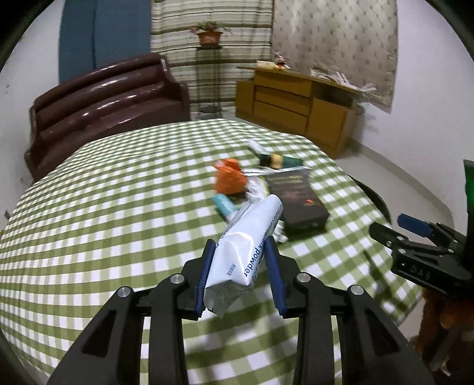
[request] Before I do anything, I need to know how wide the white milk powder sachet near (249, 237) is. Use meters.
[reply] I'd say 0.026 m.
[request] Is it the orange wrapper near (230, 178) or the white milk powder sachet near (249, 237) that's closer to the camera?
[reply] That's the white milk powder sachet.
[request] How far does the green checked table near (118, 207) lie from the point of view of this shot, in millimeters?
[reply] The green checked table near (118, 207) sits about 204 mm away.
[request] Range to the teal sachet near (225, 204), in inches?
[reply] Roughly 7.5 in from the viewpoint.
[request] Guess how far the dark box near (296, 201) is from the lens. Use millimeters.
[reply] Close to 181 mm.
